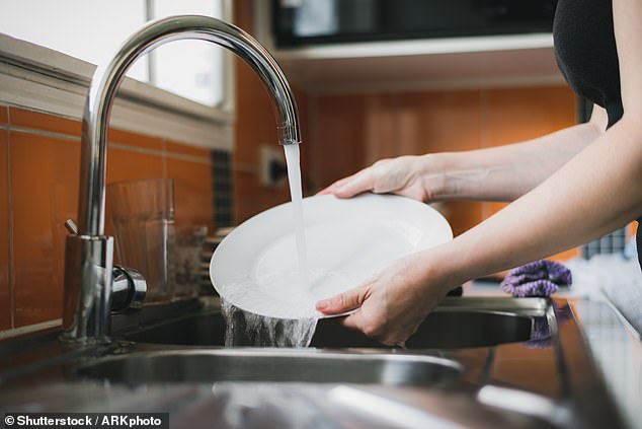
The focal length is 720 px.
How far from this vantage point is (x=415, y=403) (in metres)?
0.49

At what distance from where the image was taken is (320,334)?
1.00 metres

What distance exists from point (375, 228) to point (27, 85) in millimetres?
496

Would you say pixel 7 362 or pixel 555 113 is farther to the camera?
pixel 555 113

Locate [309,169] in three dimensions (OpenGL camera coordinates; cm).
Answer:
(-4, 14, -223)

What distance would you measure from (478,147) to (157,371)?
163 centimetres

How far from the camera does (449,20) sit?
64.9 inches

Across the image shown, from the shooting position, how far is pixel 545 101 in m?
2.09

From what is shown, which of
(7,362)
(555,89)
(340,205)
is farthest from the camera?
(555,89)

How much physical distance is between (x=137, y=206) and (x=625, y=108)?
0.61 meters

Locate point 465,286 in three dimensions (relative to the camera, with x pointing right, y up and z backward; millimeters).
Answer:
(263, -131, -1304)

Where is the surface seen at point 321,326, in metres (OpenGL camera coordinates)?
(0.00, -0.16, -1.00)

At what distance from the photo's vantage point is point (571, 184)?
0.69m

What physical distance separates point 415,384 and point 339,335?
18.7 inches

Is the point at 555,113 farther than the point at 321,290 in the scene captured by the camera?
Yes

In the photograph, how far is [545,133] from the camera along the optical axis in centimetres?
209

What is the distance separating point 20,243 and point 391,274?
1.35 feet

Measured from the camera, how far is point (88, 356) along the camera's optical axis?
2.15ft

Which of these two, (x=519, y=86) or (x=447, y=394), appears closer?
(x=447, y=394)

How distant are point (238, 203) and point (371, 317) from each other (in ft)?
2.79

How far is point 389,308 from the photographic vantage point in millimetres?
758

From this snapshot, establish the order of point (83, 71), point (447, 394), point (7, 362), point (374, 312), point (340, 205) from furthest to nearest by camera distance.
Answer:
1. point (340, 205)
2. point (83, 71)
3. point (374, 312)
4. point (7, 362)
5. point (447, 394)

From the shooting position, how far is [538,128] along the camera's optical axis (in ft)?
6.84
